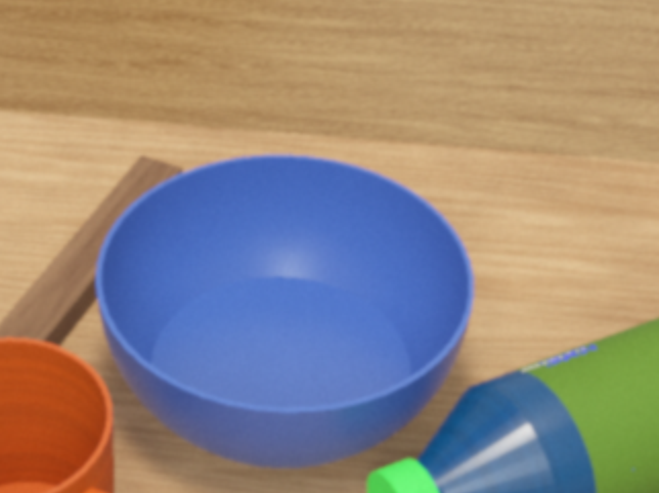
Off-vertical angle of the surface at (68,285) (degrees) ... 90
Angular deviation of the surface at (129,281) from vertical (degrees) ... 18
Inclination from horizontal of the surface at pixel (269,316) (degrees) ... 0
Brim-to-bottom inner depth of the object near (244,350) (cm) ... 5.0
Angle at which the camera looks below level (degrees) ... 42
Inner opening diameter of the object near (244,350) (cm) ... 13.5
